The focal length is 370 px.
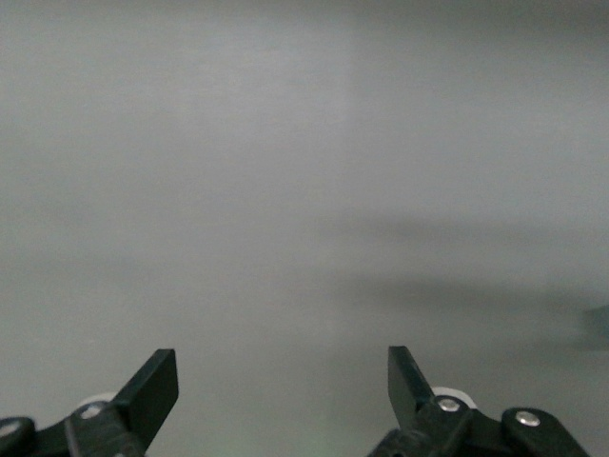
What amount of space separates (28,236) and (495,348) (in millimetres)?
708

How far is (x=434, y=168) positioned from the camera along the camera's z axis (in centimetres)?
47.3

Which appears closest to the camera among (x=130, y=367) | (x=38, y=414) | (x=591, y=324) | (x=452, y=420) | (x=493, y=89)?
(x=452, y=420)

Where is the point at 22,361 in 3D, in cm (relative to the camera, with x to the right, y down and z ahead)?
(-47.1, 21.2, 60.4)

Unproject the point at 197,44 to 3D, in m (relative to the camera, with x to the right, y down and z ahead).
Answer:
(-0.138, -0.236, 0.458)

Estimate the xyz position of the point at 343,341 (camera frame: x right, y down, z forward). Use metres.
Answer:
(0.054, 0.161, 0.546)

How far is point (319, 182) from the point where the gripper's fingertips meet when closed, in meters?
0.35

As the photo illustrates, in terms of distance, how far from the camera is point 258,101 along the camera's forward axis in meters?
0.47

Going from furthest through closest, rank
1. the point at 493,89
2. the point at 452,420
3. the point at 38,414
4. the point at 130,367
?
1. the point at 38,414
2. the point at 130,367
3. the point at 493,89
4. the point at 452,420

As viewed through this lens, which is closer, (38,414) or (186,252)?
(186,252)

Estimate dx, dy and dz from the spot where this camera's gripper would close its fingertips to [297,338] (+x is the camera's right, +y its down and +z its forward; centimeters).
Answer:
(-0.5, 9.6, 38.7)

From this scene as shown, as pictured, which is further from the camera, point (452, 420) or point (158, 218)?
point (158, 218)

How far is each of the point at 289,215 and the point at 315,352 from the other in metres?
0.21

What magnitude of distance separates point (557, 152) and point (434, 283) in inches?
8.83

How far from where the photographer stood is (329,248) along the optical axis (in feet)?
1.68

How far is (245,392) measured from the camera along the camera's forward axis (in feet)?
1.92

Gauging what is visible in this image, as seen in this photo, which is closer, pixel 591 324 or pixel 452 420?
pixel 452 420

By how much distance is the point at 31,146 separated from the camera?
50.9 cm

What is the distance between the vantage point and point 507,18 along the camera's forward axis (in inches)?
16.70

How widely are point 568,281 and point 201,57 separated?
0.57m

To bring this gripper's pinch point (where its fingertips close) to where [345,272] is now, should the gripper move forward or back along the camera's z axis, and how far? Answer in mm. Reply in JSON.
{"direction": "forward", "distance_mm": 354}

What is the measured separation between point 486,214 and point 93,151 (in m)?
0.54

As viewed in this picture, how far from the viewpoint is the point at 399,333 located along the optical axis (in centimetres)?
53.6

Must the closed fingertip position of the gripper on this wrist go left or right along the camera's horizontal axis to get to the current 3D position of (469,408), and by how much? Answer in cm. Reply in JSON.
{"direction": "right", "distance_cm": 5.7}

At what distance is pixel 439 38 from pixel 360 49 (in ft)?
0.31

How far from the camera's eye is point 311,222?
504mm

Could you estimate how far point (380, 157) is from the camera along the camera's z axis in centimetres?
47.5
